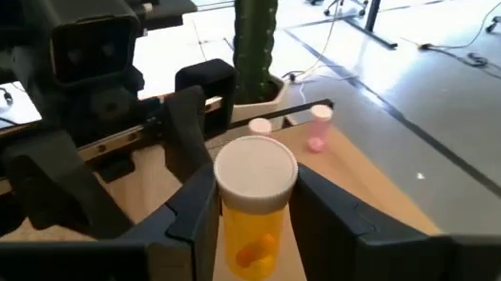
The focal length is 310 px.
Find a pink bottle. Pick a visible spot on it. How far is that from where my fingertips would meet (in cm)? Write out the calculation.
Where the fingertips would meet: at (256, 175), depth ~ 10.9 cm
Pink bottle: at (321, 111), depth ~ 38.4 cm
Ahead = object depth - fingertip depth = 38.4 - 10.9 = 27.5 cm
Right of the fingertips ~ 10.7 cm
Down from the fingertips ~ -3.2 cm
Total distance = sqrt(ahead**2 + right**2 + down**2) = sqrt(27.5**2 + 10.7**2 + (-3.2)**2) = 29.7 cm
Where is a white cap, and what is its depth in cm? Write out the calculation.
Location: (255, 164)
Edge pixels: (215, 174), (297, 174)
Size in the image = 297 - 215 = 82 px
Physical size ~ 2.5 cm
Depth = focal length * physical size / size in the image = 310 * 2.5 / 82 = 9.5 cm
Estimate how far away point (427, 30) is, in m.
3.062
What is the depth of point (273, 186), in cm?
8.9
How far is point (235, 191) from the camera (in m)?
0.089
